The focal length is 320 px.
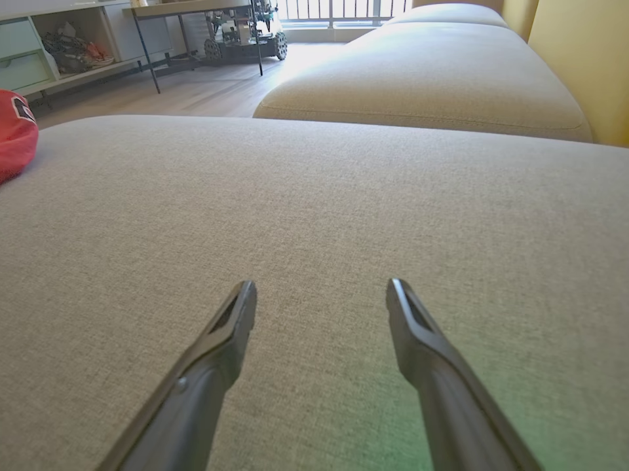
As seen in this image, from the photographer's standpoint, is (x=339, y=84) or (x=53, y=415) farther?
(x=339, y=84)

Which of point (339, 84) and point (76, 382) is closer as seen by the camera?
point (76, 382)

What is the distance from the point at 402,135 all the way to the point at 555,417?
0.822 feet

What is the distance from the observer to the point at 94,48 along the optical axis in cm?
223.0

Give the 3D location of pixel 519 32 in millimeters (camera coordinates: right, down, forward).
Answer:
(849, -845, 1366)

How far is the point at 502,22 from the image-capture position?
1394 mm

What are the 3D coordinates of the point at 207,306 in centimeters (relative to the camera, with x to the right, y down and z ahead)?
(-5.0, 3.3, 14.9)

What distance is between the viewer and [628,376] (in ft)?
0.357

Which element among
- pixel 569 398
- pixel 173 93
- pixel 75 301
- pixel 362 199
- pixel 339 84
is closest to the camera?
pixel 569 398

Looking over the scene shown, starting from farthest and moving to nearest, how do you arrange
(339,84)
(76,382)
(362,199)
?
(339,84) → (362,199) → (76,382)

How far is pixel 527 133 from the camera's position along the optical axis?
0.482 meters

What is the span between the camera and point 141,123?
1.288ft

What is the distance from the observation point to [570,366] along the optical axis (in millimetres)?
114

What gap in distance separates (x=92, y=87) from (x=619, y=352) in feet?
10.360

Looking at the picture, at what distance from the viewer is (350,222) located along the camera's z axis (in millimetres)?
190

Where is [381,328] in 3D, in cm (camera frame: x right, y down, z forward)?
(2.8, 3.9, 13.2)

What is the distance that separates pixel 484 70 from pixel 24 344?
749mm

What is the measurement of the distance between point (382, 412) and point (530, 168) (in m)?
0.214

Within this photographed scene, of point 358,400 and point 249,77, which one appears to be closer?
point 358,400

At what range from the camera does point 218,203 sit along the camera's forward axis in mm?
218

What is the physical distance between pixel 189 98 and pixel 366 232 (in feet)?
7.214

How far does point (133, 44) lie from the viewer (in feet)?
7.671

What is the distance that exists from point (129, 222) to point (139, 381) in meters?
0.118
